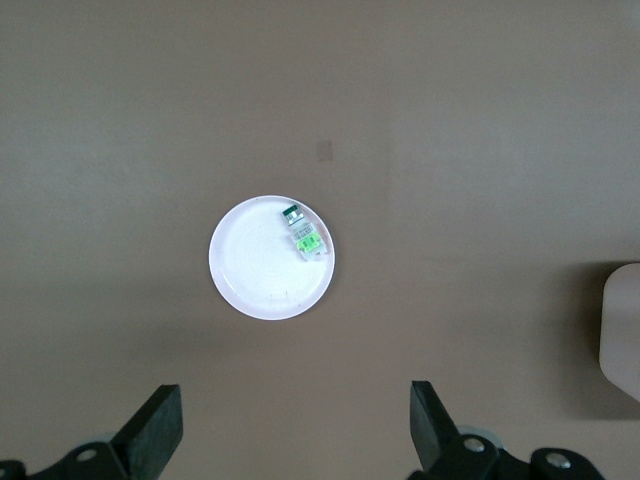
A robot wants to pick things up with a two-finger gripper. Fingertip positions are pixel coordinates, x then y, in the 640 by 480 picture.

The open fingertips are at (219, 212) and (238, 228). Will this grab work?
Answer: Yes

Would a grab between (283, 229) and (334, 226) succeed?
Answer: Yes

